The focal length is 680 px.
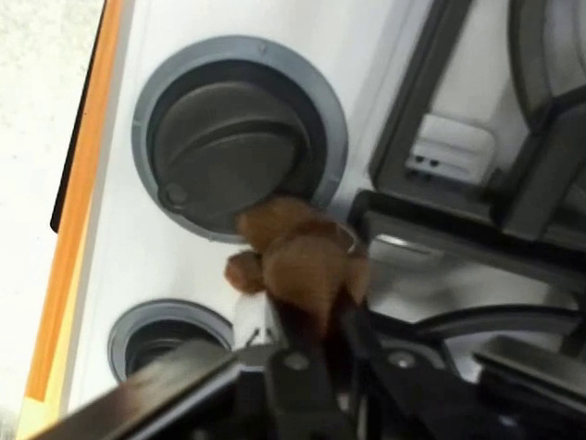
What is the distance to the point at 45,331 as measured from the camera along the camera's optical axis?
0.242m

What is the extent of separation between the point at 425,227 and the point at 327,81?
45 mm

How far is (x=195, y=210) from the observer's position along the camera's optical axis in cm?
17.9

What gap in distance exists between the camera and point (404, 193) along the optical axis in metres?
0.180

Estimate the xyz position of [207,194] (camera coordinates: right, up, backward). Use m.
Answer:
(-0.022, 0.007, -0.177)

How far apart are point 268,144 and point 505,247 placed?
6.6cm

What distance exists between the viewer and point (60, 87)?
785 millimetres

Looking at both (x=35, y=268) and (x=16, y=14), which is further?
(x=35, y=268)

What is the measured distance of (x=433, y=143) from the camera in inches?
7.18

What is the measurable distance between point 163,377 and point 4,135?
791mm

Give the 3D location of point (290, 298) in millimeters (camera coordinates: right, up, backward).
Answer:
(-1, -18, -154)

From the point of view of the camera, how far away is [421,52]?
167 mm

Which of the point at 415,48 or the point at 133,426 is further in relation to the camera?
the point at 415,48

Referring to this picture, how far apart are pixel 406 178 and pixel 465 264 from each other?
1.28 inches

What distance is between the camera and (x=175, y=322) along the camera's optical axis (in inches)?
8.44

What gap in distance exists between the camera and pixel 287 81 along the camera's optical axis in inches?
6.80

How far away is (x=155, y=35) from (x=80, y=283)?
0.092m

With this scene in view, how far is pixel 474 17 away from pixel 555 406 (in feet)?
0.307

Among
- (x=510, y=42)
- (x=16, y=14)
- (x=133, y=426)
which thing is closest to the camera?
(x=133, y=426)

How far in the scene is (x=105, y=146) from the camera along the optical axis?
0.649 feet

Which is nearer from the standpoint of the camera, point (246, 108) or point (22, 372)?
point (246, 108)

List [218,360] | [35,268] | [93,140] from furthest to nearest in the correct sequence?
[35,268] → [93,140] → [218,360]

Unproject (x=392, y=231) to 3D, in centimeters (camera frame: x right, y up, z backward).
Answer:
(2.6, -0.3, -18.3)
